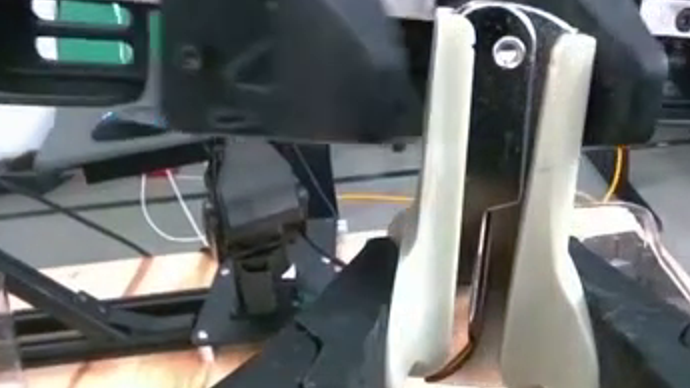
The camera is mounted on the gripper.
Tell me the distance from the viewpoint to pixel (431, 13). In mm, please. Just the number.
143

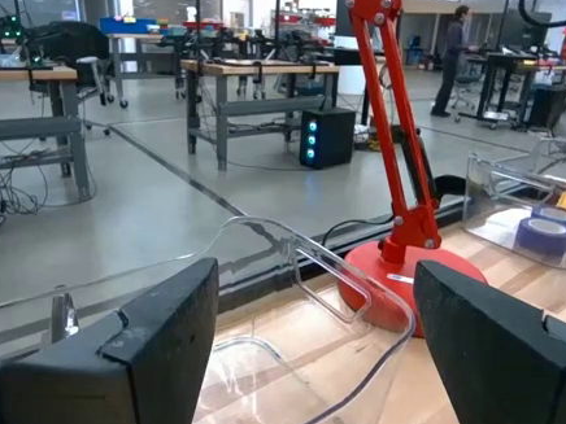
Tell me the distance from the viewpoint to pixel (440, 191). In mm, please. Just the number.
665

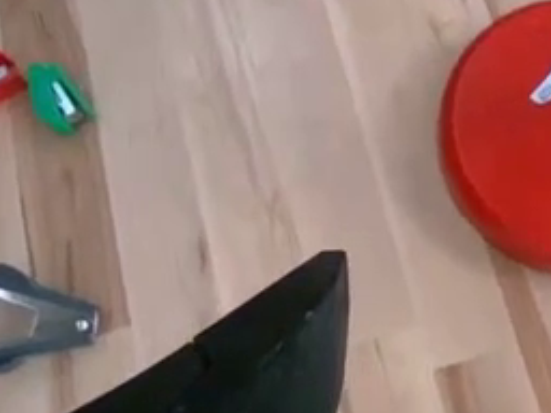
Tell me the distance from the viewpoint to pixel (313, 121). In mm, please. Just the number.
378

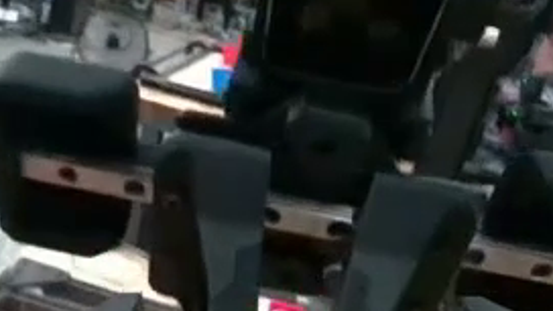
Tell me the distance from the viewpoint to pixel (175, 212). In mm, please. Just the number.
177

